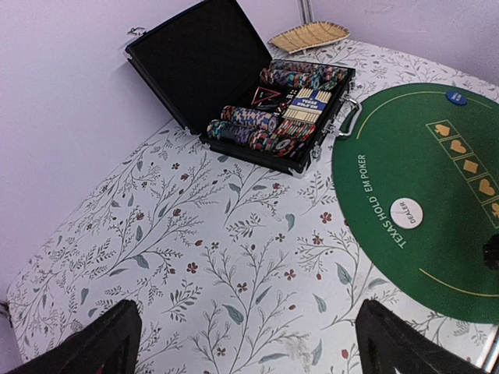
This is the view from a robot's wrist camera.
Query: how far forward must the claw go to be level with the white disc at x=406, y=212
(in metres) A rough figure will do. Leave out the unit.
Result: 0.21
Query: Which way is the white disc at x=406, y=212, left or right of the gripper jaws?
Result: right
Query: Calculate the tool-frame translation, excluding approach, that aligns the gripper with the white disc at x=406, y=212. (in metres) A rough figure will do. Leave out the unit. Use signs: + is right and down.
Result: 0.21, 0.08
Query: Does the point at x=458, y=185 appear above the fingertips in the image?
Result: yes
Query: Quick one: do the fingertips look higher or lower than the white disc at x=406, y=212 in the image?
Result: lower
